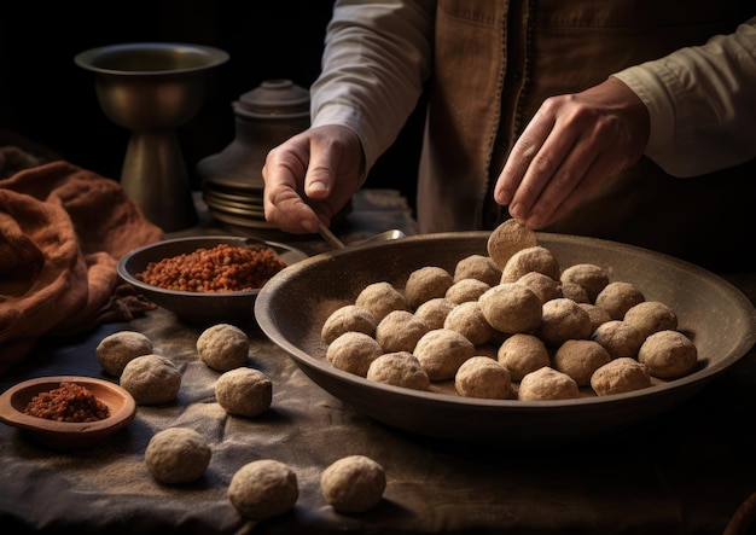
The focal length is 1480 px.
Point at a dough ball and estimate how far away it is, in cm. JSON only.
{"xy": [263, 489], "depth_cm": 95.7}
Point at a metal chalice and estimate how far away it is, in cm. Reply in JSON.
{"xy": [153, 117], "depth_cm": 148.4}
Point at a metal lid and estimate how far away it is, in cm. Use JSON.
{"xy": [273, 100], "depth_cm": 151.3}
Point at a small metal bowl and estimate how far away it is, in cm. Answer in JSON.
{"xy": [198, 301], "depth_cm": 119.9}
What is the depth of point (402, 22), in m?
1.401
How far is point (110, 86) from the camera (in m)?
1.469
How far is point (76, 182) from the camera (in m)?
1.401
